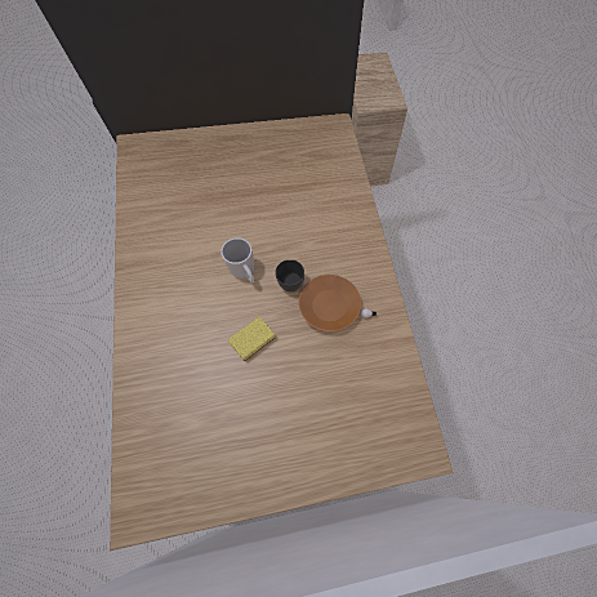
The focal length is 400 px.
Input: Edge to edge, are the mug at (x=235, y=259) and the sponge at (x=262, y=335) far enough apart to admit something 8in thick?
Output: no
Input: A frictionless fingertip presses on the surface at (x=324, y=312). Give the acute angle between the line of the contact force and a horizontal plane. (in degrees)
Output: 88
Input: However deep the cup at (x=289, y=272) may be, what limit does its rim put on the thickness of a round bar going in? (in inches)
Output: 3
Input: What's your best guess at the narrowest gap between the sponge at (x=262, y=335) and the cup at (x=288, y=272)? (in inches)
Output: 4
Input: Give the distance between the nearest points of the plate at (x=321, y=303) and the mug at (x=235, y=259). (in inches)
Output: 5
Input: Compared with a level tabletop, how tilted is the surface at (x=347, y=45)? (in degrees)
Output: 90
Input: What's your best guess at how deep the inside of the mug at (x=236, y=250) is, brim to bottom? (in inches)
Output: 3
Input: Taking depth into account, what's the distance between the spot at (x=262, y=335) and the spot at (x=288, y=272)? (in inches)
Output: 8
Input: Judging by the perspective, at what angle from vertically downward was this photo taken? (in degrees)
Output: 25
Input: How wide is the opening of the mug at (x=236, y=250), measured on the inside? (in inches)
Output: 3
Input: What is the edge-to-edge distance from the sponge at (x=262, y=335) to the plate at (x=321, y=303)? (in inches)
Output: 3
